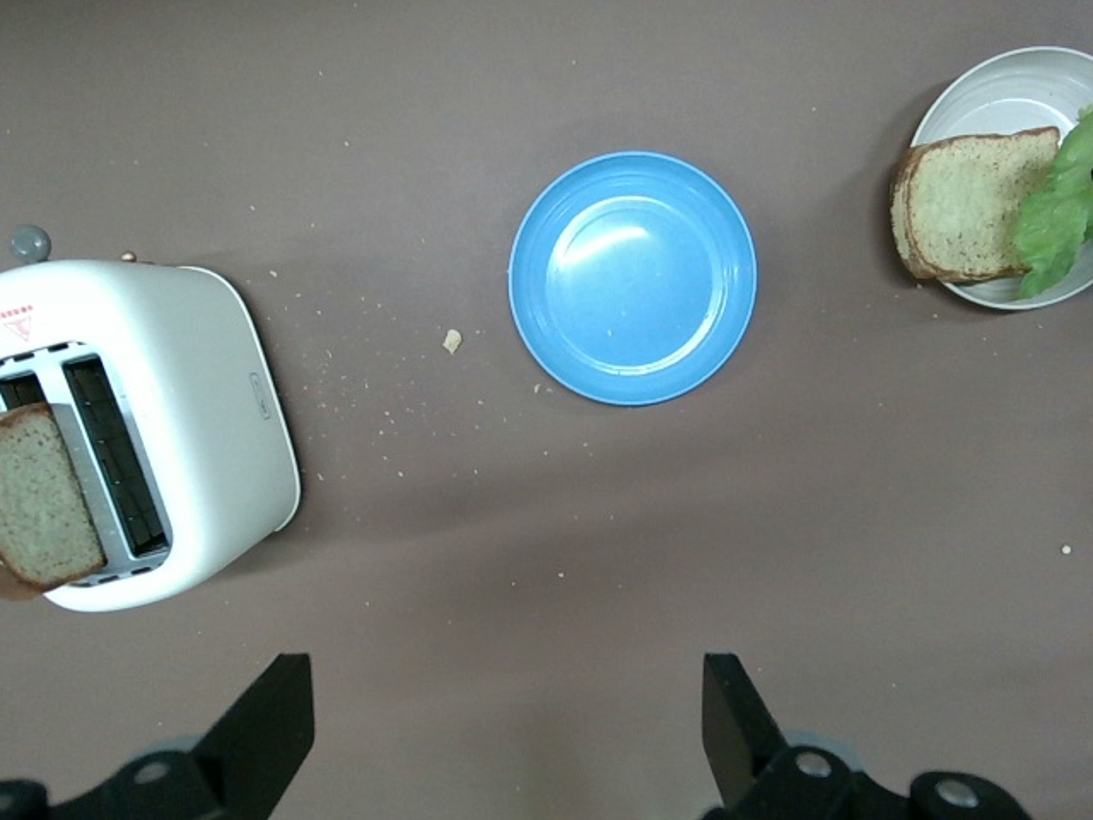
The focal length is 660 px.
Please compare the toaster and the blue plate and say which is nearer to the camera.
A) the blue plate
B) the toaster
B)
How wide should I open the fingers to get around the blue plate?
A) 0.093 m
B) 0.197 m
B)
What's the camera's distance to the slice at (962, 187)?
A) 0.872 m
B) 0.504 m
B)
